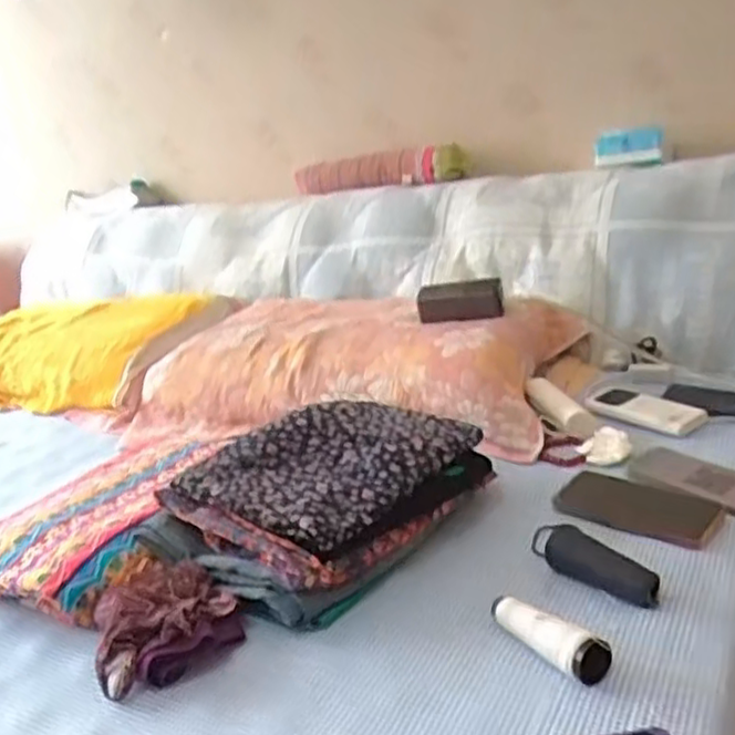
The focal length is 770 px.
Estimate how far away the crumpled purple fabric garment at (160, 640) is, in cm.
70.7
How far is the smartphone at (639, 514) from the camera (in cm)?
82.2
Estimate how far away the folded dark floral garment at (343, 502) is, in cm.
83.5
